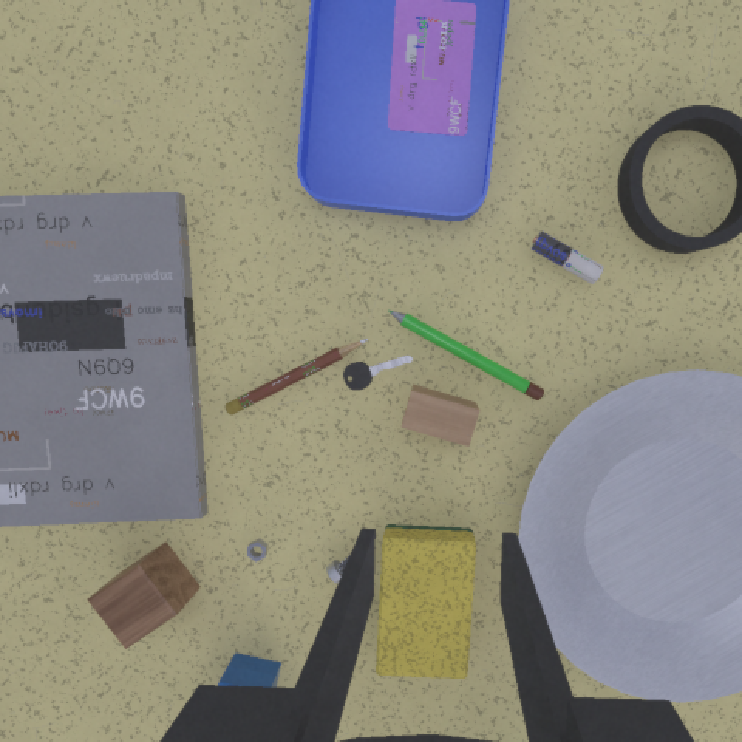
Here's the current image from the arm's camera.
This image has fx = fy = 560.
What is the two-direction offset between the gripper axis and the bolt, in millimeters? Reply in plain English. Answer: 75 millimetres to the left and 106 millimetres down in the gripper's frame.
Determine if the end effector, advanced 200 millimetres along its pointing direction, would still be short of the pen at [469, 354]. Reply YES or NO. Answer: YES
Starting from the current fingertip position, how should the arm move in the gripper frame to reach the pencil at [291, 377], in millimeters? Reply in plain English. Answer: 105 millimetres to the left, 30 millimetres up and 238 millimetres forward in the gripper frame.
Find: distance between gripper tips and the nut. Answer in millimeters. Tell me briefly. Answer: It measures 296 millimetres.
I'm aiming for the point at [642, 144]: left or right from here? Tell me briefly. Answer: Right!
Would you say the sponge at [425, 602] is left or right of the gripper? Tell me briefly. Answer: Going by the photo, left.
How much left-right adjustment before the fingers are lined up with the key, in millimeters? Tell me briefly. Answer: Should be 53 millimetres to the left.
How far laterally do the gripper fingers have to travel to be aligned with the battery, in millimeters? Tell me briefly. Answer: From here, 84 millimetres to the right.
